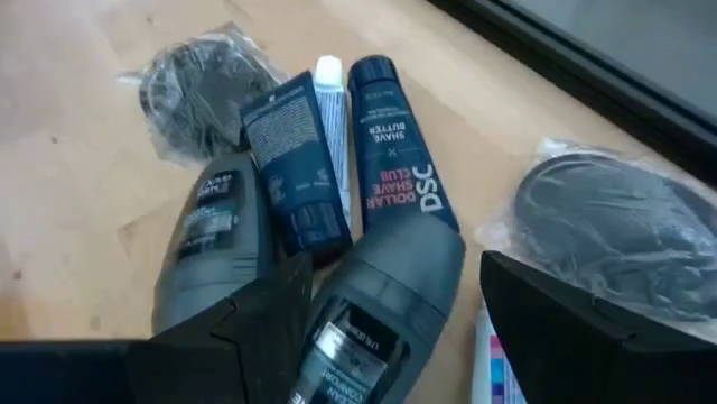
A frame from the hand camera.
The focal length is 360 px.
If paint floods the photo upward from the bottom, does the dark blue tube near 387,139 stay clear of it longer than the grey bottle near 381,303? yes
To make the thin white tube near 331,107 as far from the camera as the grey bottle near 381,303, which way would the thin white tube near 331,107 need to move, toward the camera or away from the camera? toward the camera
